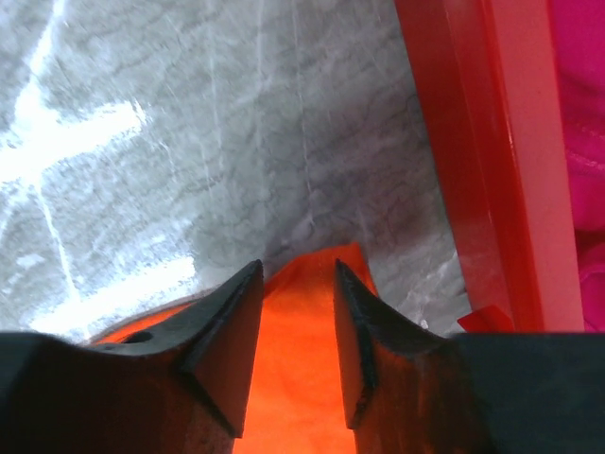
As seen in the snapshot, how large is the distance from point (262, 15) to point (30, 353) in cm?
12.7

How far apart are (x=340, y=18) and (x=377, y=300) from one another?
10.0 centimetres

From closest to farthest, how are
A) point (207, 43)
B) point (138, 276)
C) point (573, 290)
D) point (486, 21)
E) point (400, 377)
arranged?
point (400, 377), point (486, 21), point (573, 290), point (207, 43), point (138, 276)

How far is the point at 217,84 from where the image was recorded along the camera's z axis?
133 mm

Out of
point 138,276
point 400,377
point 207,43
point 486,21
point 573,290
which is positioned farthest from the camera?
point 138,276

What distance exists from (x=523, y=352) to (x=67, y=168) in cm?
14.9

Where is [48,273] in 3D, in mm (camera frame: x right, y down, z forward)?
(-102, 19, 143)

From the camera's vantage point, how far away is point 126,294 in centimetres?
15.2

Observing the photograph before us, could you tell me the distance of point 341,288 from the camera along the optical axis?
0.381 ft

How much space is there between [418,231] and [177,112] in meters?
0.112

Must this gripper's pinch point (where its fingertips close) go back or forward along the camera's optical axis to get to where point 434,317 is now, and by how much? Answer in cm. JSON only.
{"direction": "forward", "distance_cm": 3.7}

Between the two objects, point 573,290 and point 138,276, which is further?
point 138,276

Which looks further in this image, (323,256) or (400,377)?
(323,256)

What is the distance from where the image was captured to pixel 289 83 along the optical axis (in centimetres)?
13.7

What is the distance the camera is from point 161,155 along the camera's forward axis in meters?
0.137

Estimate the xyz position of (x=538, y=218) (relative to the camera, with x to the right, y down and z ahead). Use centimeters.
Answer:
(5.1, -0.1, 8.3)

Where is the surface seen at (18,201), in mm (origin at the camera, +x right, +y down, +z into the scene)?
(-106, -8, 133)

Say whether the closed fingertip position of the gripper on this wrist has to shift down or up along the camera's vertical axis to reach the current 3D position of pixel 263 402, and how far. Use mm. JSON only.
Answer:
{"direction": "down", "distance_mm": 70}

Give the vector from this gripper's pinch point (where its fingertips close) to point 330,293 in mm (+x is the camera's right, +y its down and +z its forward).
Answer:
(15, 13, 20)

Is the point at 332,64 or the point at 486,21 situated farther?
the point at 332,64

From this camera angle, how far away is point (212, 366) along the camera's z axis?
8.0 centimetres

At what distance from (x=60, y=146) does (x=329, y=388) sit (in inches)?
6.24

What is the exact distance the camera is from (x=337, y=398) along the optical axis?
0.191 meters

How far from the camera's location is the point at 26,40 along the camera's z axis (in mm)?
118

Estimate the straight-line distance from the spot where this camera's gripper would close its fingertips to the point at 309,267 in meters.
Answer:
0.015

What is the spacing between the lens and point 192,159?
14.0 centimetres
